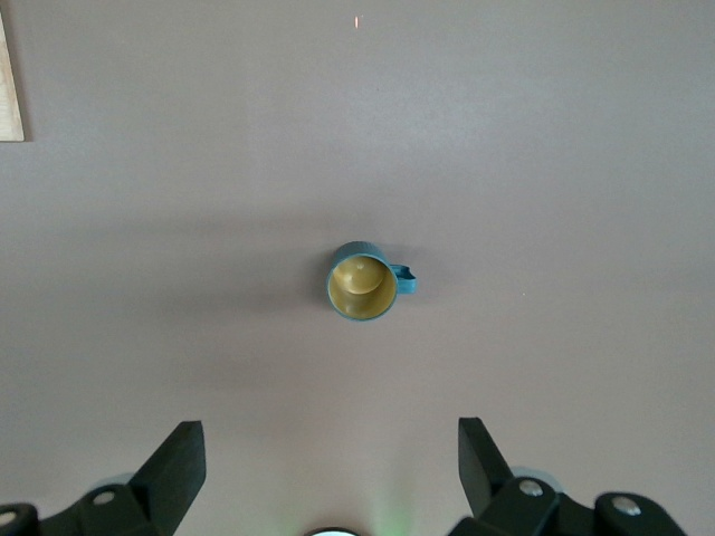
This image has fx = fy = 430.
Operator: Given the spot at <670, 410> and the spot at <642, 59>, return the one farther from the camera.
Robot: spot at <670, 410>
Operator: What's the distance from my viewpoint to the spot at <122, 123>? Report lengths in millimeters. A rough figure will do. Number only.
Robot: 534
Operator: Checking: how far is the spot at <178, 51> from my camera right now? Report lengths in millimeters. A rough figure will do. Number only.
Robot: 516
